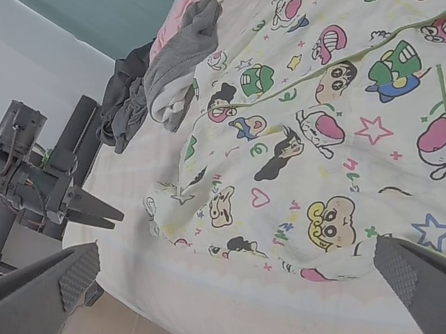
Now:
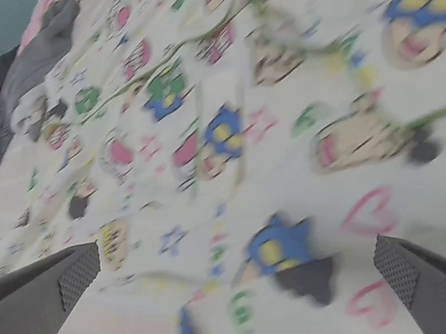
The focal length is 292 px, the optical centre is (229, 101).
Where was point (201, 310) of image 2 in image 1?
out of view
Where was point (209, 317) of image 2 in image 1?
out of view
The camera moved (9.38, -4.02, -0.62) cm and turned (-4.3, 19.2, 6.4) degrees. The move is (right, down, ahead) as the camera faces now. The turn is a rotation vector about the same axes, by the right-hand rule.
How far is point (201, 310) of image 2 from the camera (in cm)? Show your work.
In image 1: out of view, so can't triangulate
Estimated depth ≈ 15.0 cm
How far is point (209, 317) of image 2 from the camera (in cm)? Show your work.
In image 1: out of view, so can't triangulate
Estimated depth ≈ 14.4 cm
